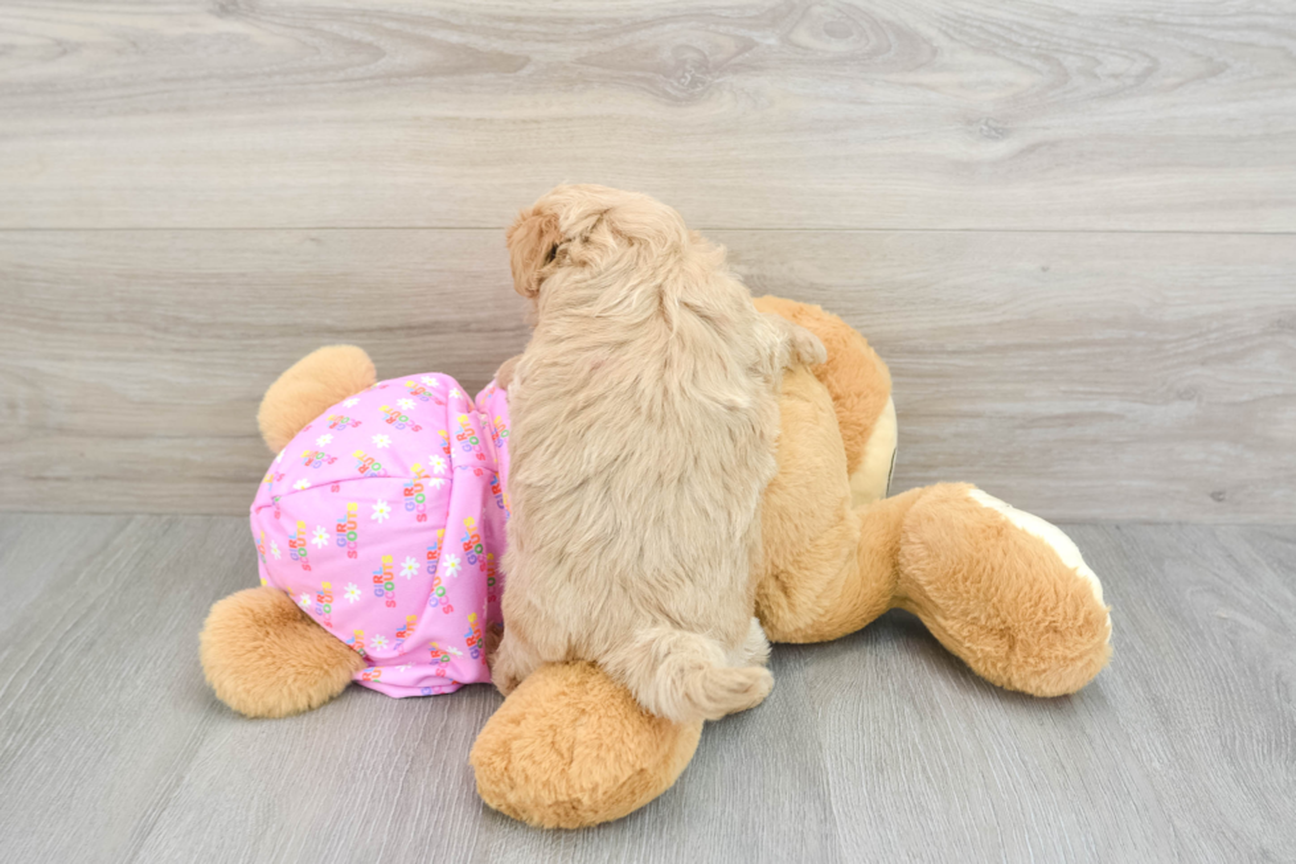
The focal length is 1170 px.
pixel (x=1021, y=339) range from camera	69.7 centimeters
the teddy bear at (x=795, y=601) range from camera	58.9 centimeters
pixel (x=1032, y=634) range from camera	56.6 centimeters
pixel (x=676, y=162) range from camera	65.3 centimeters
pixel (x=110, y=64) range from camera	64.9 centimeters
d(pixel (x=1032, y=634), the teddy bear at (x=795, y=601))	11.5 centimeters
